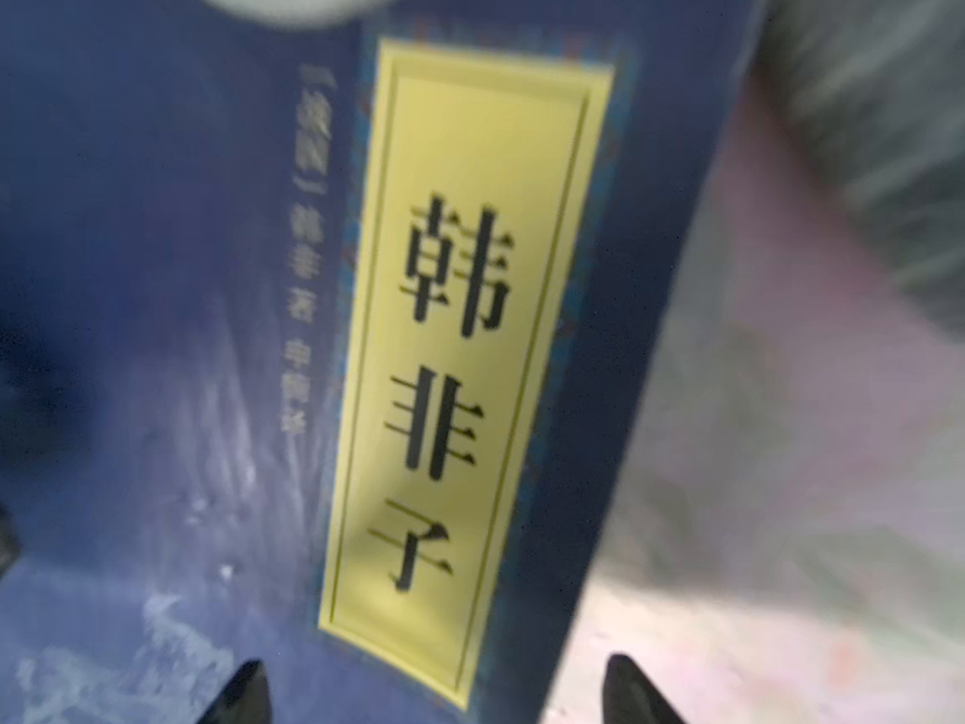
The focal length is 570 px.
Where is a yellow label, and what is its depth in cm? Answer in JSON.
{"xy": [484, 134], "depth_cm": 8.0}
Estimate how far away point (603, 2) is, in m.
0.07
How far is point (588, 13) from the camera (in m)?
0.07
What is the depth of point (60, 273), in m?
0.10
